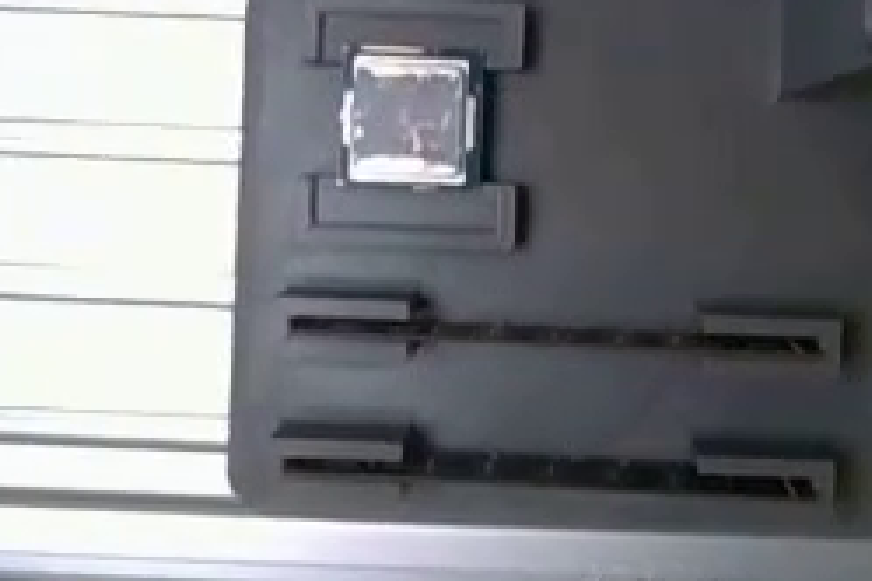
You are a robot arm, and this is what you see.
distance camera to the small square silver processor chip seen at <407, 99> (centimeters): 36
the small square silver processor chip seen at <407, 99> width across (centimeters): 4
